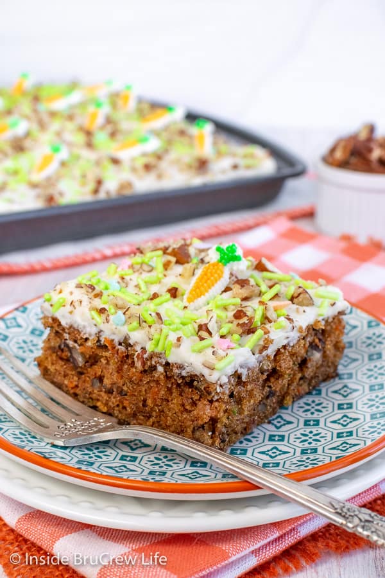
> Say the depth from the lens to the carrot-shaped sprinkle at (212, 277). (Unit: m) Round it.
Roughly 0.32 m from the viewpoint.
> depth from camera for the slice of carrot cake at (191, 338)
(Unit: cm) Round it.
Looks like 30 cm.
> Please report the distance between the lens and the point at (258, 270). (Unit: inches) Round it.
I'd estimate 13 in.
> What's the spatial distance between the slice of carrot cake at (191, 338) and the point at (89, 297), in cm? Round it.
That's roughly 4 cm.
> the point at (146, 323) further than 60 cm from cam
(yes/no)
No.
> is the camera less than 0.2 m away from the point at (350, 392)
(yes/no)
No.
